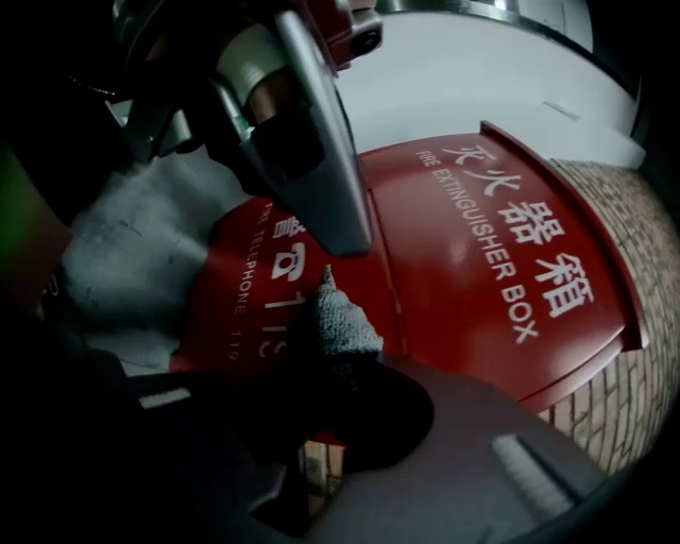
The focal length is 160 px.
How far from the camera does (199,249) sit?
0.28 meters

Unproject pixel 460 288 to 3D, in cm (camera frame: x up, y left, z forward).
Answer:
(-1.5, -8.5, 9.4)

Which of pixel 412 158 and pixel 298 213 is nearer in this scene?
pixel 298 213

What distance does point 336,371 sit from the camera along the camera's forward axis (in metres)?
0.08

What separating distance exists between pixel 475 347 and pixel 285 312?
14.7 centimetres

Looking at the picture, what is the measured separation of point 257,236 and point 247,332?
0.436 feet

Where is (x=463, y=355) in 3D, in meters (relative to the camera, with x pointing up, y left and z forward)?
(-0.054, -0.077, 0.076)

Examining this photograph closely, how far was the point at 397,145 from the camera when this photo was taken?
0.20 metres

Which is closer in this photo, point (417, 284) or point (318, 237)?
point (318, 237)

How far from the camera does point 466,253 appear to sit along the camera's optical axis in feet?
0.34

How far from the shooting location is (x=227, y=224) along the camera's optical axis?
0.934ft

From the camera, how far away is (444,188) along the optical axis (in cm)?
13.6

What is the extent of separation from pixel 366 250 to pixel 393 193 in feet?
0.37

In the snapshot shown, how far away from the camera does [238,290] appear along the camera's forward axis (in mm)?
178

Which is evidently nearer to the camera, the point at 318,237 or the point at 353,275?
the point at 318,237

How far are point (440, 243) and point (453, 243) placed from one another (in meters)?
0.01

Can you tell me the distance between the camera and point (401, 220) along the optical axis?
0.14 metres

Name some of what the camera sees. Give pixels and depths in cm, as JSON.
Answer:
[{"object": "cloth", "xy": [337, 316], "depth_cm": 9.8}]
